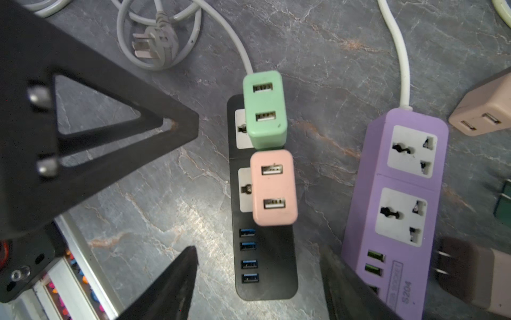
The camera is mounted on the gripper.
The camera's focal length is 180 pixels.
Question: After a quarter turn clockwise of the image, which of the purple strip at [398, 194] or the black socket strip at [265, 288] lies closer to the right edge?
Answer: the purple strip

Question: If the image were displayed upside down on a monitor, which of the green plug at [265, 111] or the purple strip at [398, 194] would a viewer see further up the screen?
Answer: the purple strip

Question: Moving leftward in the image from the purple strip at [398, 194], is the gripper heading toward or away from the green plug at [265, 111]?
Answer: toward

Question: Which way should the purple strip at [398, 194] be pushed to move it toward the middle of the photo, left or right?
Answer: left

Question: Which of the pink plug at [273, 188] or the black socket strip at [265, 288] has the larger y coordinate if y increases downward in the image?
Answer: the black socket strip

